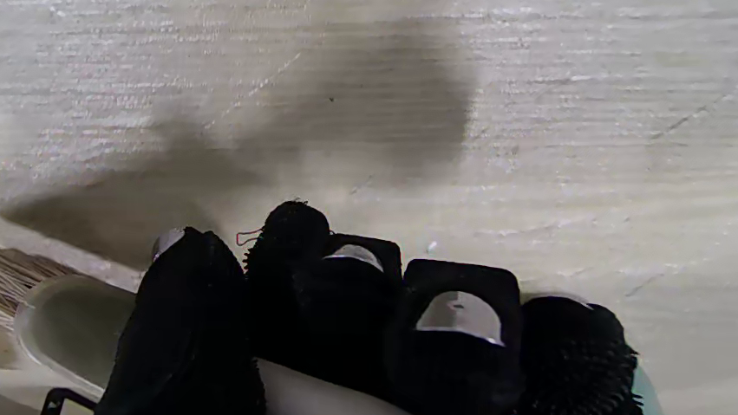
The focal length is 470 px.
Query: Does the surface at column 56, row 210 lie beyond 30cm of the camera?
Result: No
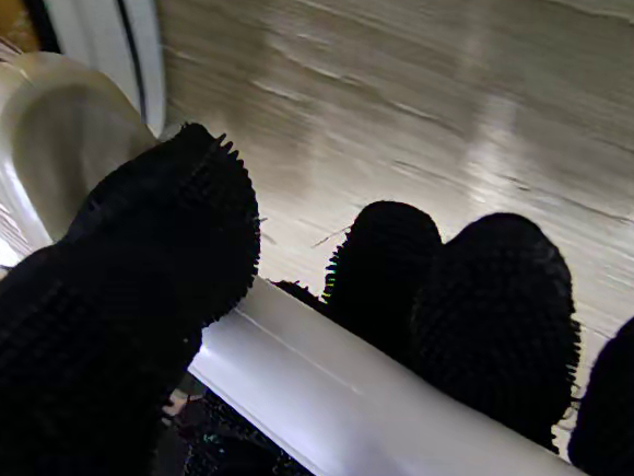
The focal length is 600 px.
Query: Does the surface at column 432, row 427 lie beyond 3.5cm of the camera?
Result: Yes
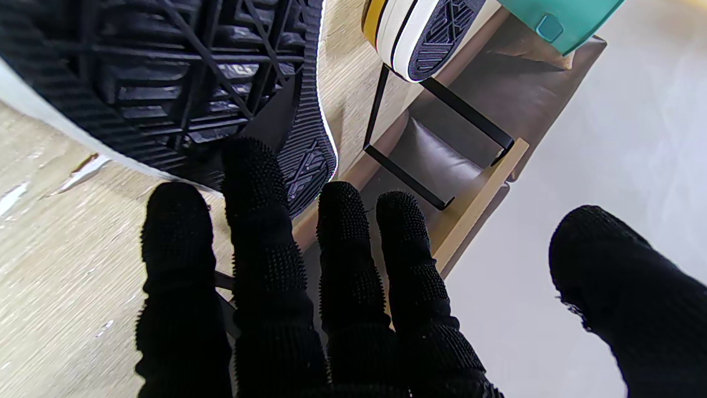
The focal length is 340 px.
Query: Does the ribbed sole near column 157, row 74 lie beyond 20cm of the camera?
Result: No
